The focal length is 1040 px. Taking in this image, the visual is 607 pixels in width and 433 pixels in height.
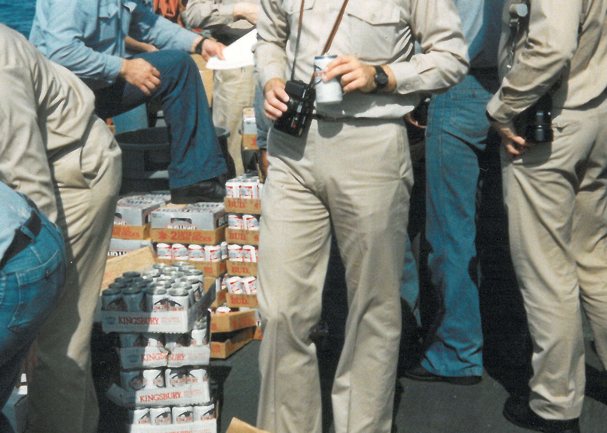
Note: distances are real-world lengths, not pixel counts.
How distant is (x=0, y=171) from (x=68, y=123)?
0.47 metres

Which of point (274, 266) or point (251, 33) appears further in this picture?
point (251, 33)

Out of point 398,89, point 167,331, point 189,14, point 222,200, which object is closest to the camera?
point 398,89

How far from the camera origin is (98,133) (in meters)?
3.84

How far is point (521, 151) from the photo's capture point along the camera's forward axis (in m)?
4.21

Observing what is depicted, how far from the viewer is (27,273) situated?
2.69 metres

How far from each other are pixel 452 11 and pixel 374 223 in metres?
0.79

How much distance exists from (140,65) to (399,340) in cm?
180

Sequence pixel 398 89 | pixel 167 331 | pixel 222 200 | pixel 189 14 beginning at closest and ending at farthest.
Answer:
pixel 398 89 < pixel 167 331 < pixel 222 200 < pixel 189 14

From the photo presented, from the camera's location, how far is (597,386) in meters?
4.94

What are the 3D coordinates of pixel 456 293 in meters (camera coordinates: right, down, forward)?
(0.69, 0.35, 4.81)

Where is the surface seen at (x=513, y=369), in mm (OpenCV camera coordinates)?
(1013, 744, 5142)

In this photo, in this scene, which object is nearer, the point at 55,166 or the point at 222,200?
the point at 55,166

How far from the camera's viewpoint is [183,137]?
5.88 metres

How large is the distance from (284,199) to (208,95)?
14.0ft

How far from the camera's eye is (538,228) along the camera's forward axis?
4.28 m

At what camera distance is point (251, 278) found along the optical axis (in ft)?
17.9

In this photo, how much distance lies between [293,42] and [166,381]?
5.26ft

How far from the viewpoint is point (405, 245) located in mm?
3815

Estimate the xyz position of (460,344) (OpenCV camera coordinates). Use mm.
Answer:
(726, 596, 4901)

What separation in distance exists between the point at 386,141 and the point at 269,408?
107cm

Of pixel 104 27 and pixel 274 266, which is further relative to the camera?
pixel 104 27

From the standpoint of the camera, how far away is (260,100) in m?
4.73
